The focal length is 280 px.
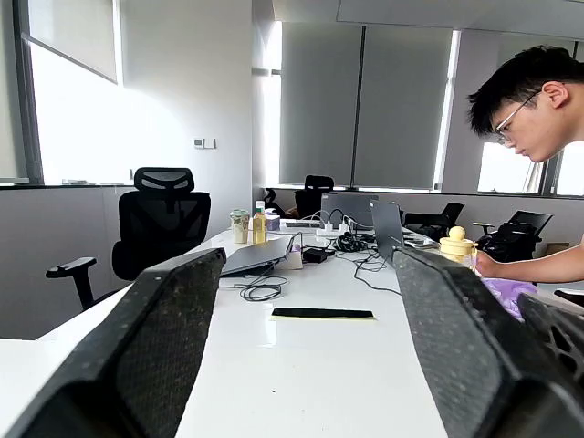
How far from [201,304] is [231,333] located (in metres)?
0.47

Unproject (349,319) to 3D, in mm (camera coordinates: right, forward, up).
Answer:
(100, 576, -172)

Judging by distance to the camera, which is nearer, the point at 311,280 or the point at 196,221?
the point at 311,280

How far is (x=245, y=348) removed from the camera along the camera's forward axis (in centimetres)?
46.6

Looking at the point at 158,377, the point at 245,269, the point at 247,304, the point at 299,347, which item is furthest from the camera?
the point at 245,269

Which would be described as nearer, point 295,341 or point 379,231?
point 295,341

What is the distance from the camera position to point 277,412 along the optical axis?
33.9 centimetres

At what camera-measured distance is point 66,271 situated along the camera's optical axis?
1.09m

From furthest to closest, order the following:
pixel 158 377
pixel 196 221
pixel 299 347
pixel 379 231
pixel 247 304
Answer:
pixel 196 221 → pixel 379 231 → pixel 247 304 → pixel 299 347 → pixel 158 377

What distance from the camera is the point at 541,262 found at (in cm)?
73.2

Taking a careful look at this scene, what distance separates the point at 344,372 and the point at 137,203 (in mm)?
1547

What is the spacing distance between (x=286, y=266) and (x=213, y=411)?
562 mm

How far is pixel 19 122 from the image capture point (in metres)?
1.36

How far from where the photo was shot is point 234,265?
816 mm

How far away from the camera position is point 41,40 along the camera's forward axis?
55.67 inches

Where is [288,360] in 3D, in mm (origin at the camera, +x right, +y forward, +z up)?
(-21, 437, -195)

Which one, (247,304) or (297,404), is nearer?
(297,404)

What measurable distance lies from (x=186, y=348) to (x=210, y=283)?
0.071 feet

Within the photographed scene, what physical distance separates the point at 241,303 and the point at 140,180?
4.206 ft

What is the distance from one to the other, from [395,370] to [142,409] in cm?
44.3

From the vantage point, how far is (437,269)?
6.9 centimetres

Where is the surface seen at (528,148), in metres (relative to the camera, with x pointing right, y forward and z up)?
(0.573, 0.701, 0.225)

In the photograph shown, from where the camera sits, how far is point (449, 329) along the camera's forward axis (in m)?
0.06
